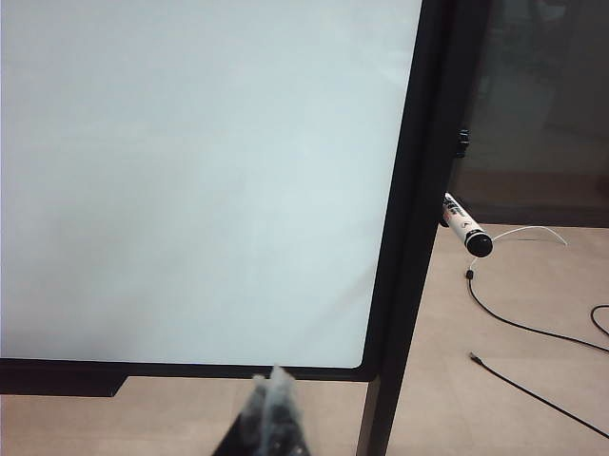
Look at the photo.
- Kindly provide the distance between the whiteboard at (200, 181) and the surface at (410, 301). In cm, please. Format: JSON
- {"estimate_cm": 18.5}
